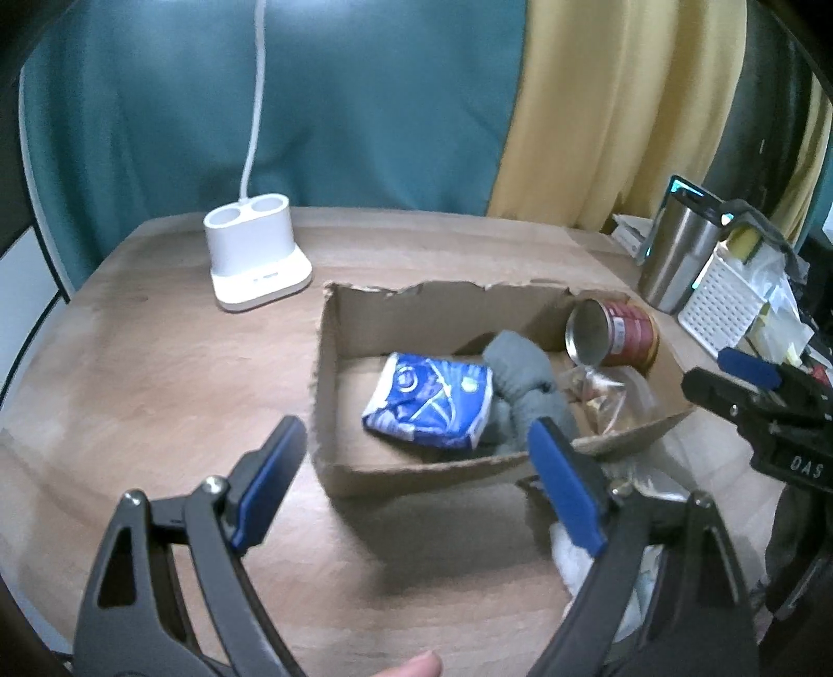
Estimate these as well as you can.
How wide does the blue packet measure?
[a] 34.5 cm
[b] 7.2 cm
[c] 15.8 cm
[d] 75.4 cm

[b] 7.2 cm

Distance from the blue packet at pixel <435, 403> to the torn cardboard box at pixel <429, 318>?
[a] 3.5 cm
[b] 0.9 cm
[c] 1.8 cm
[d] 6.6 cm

[d] 6.6 cm

